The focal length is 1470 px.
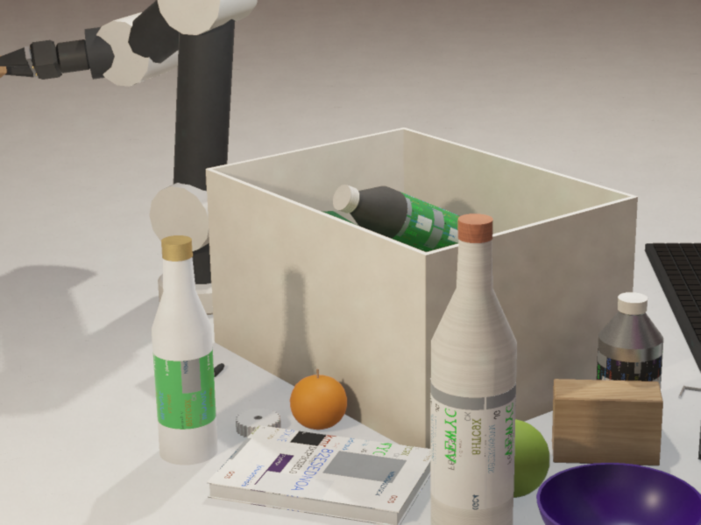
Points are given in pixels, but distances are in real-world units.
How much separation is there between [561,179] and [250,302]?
38.5 cm

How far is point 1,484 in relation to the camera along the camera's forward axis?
146.2 centimetres

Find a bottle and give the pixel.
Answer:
(399,217)

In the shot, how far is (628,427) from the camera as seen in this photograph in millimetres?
1464

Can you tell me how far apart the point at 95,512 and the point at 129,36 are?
29.62 inches

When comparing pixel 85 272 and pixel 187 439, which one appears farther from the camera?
pixel 85 272

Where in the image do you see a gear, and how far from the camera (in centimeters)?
(256, 419), 157.1 centimeters

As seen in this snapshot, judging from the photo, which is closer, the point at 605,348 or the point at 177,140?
the point at 605,348

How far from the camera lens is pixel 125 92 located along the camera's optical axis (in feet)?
10.19

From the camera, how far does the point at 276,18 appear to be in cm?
390.7

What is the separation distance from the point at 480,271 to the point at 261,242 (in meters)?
0.45

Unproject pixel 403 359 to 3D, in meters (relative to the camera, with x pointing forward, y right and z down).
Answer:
(1.492, 0.054, 0.098)

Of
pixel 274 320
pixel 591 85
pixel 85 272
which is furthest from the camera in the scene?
pixel 591 85

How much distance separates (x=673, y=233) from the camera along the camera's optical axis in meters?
2.17

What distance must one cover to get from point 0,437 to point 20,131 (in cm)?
134.1

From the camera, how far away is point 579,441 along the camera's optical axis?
147.5 centimetres

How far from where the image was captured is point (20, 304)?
1.94 m

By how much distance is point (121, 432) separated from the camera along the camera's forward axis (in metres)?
1.57

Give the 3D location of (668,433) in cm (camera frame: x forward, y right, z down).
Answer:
(154.5, 33.3, 18.0)
